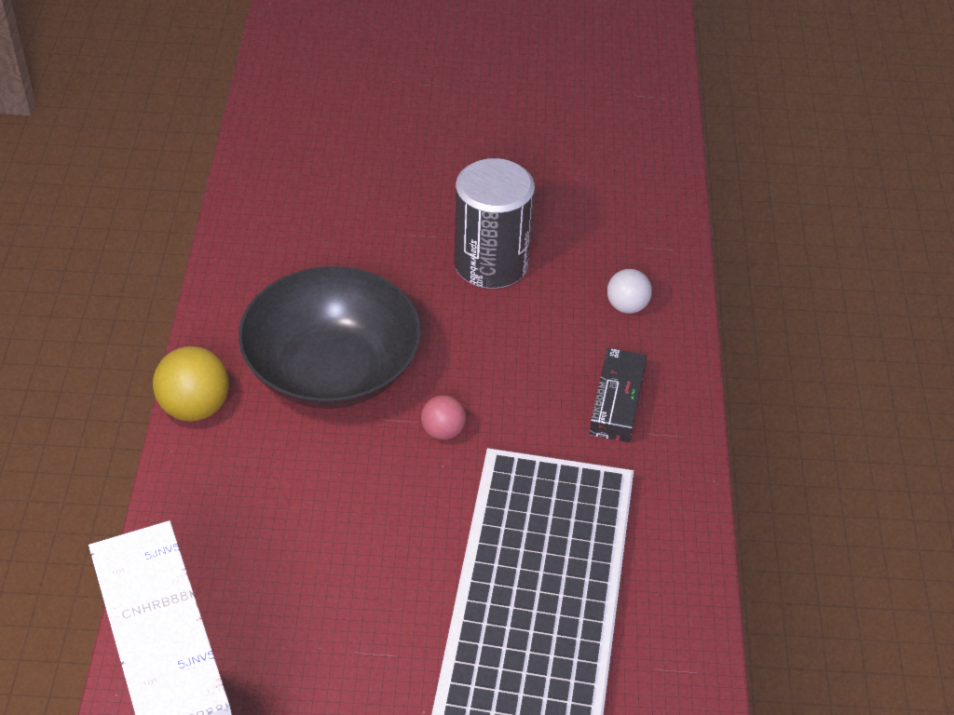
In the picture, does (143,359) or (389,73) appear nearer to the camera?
(389,73)

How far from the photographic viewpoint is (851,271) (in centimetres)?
238.8

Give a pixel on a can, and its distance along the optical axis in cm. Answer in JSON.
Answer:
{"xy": [493, 222], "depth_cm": 140.9}

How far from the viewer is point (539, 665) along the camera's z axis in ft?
3.899

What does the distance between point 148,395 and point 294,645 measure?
103.7 cm

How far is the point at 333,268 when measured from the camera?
1.419 m

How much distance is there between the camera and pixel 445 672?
1.185m

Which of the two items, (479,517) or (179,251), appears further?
(179,251)

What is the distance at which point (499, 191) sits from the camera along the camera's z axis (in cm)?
141.1

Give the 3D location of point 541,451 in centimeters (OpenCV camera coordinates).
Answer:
(5.8, 8.4, 134.9)

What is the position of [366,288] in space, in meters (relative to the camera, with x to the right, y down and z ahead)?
(-0.104, -0.065, 1.422)

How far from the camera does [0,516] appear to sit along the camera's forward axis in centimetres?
203.5

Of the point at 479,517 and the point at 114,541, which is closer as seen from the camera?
the point at 114,541

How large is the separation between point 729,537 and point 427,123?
0.600 m

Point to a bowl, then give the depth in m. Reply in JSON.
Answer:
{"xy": [329, 336], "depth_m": 1.427}

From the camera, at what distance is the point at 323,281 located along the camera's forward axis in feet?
4.674

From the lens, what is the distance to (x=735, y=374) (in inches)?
88.15

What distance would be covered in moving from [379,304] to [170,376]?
21.4 cm

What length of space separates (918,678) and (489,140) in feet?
2.914
